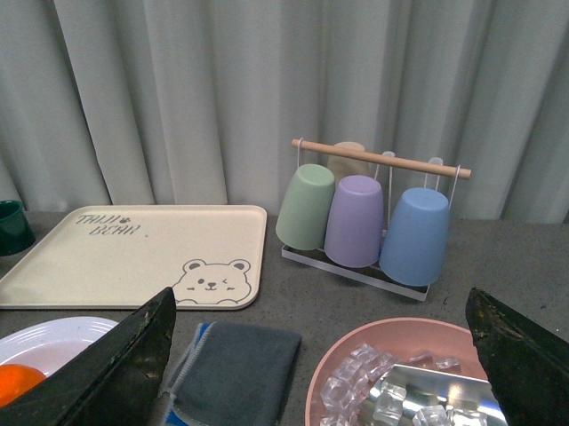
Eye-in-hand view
The 3D distance between the orange at (13, 381) and the point at (259, 170) comes to 44.9 cm.
Given the orange at (13, 381) and the plate at (53, 337), the farther one from the lens is the plate.
Of the point at (52, 342) and the point at (80, 105), the camera is farther from the point at (80, 105).
